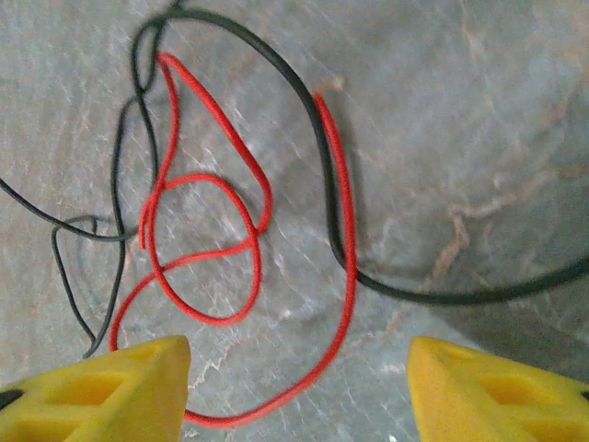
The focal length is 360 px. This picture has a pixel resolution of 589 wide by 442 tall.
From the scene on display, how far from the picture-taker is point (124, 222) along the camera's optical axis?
213 millimetres

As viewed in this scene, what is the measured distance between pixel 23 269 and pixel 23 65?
0.203 m

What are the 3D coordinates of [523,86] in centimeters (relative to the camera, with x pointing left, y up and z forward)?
(-5.2, 3.1, 8.3)

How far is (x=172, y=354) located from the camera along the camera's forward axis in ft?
0.267

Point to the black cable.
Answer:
(442, 299)

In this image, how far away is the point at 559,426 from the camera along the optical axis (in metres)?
0.058

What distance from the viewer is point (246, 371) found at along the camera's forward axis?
164mm

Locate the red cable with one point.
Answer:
(349, 232)

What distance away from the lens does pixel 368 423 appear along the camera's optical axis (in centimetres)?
12.6

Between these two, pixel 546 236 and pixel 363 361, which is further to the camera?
pixel 363 361

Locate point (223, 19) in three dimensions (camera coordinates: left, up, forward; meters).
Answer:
(0.027, 0.070, 0.126)

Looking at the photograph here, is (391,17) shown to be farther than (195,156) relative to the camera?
No

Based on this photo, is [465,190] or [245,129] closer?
[465,190]

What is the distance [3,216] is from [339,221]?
415 millimetres

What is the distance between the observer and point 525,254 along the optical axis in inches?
3.46

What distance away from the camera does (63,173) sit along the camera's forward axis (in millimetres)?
258

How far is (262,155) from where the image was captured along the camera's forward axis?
0.136 m

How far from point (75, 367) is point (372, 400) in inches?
3.66

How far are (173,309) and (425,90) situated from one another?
0.165 meters
